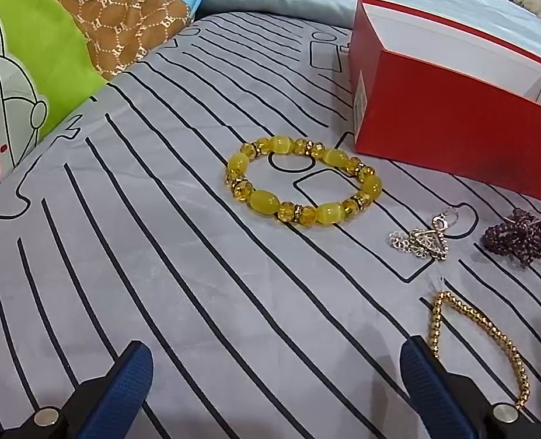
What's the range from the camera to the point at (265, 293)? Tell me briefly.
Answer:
The point at (265, 293) sits about 5.4 inches away.
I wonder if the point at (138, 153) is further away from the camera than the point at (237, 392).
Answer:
Yes
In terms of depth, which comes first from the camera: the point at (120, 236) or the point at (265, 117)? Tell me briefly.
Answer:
The point at (120, 236) is in front.
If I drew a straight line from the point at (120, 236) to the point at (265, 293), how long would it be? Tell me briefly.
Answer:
It comes to 2.7 inches.
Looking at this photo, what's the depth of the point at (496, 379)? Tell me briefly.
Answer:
Estimated at 4.5 inches.
